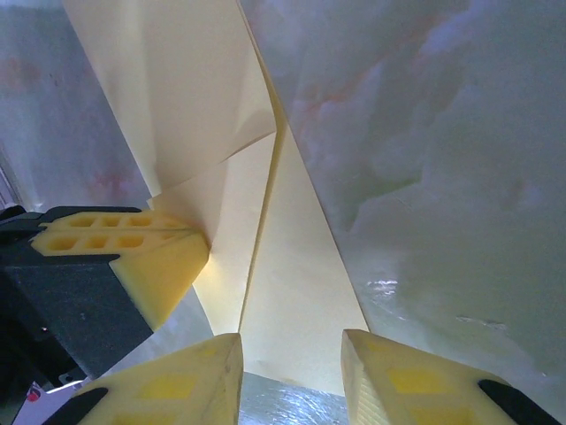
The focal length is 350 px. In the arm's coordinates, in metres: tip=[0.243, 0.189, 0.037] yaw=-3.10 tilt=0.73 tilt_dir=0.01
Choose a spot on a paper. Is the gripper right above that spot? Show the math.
Paper: at (292, 293)
Where the gripper would land: (346, 300)
Error right in the image ≈ -0.022 m
Error up in the image ≈ -0.007 m (as if seen from straight overhead; perspective puts the point's pixel above the landing spot)
Image right, in the arm's axes = (cos(yaw), sin(yaw)) = (cos(-3.10), sin(-3.10)) = (-0.999, -0.042)
Image up, in the arm's axes = (-sin(yaw), cos(yaw)) = (0.042, -0.999)
Move = error right × image right + error up × image up = -0.022 × (-0.999, -0.042) + (-0.007) × (0.042, -0.999) = (0.022, 0.008) m
Goal = tip + move = (0.243, 0.189) + (0.022, 0.008) = (0.265, 0.197) m
Length of the move = √(0.022² + 0.008²) = 0.023 m
Lined up (within 0.02 m)? 0.023 ≥ 0.02, so no
